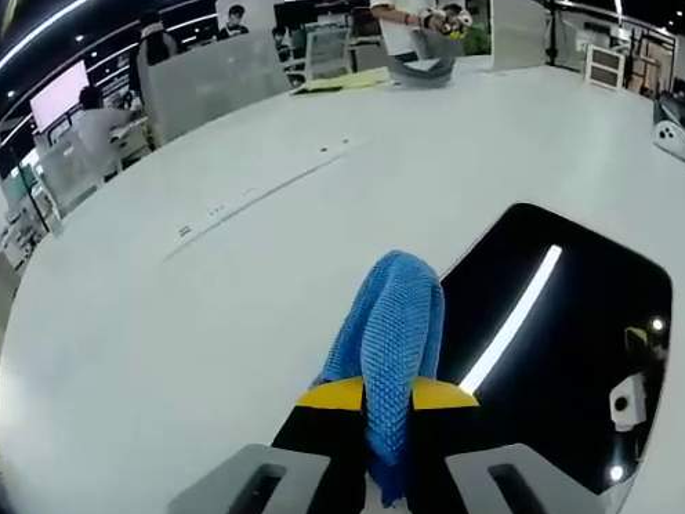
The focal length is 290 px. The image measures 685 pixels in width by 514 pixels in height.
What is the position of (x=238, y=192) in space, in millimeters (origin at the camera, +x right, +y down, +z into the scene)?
(-123, -74, 321)

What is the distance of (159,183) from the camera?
435 millimetres

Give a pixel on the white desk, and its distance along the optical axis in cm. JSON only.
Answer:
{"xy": [196, 285], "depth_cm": 21.7}

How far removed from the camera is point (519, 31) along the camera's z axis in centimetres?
76.0

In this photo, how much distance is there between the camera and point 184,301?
0.675 feet

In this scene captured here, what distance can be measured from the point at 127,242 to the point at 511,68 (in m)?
1.314

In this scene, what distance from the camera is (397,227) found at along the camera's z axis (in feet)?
0.727

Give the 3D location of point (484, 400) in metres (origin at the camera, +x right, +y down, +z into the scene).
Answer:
(0.064, 0.068, 0.112)

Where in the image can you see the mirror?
[571,340]

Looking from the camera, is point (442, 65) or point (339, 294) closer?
point (339, 294)

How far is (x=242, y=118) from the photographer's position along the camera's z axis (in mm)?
650

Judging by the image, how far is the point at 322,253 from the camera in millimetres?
215

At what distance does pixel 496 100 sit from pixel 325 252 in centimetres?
51.6

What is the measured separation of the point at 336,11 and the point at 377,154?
4.942 meters

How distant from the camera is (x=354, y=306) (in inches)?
5.65

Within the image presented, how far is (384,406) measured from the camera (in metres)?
0.080

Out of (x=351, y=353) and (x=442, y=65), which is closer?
(x=351, y=353)

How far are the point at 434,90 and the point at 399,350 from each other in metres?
0.649

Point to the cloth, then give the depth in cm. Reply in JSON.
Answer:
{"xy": [390, 340], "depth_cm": 10.5}

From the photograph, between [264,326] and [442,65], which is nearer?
[264,326]
